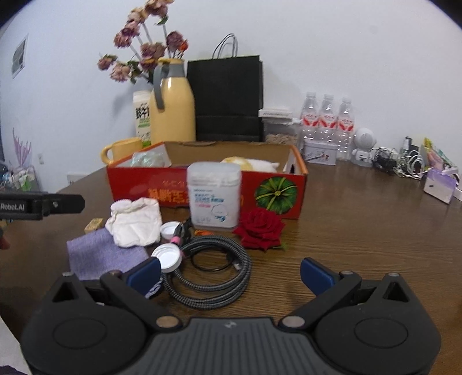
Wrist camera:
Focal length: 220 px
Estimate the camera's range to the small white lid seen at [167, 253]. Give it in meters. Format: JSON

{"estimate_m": 0.198}

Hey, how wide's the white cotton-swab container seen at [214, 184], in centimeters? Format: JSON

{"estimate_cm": 6.3}

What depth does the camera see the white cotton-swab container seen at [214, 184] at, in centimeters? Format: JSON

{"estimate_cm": 25.0}

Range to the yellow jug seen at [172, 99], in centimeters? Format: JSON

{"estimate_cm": 51.5}

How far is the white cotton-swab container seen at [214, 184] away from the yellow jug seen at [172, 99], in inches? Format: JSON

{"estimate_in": 15.8}

